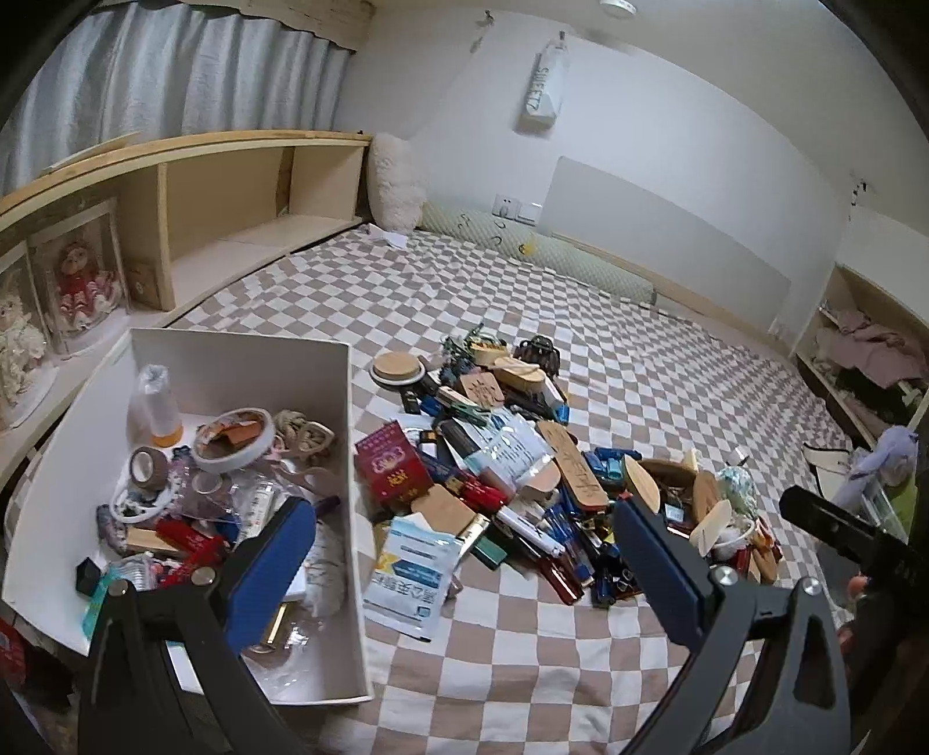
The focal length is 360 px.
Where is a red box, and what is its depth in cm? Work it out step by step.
Location: (388, 462)
Endpoints: (366, 481), (416, 452)
Size in the image = sqrt((416 - 366)^2 + (481 - 452)^2) = 58 px
Real size: about 5.9 cm
Distance from the camera = focal length * real size / size in the image = 360 * 5.9 / 58 = 36.6 cm
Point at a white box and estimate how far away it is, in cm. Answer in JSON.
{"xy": [220, 373], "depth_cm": 31.8}
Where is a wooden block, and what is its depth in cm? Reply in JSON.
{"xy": [582, 483], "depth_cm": 38.6}
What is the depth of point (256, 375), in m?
0.33
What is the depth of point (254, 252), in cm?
66.8
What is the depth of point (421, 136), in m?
1.06
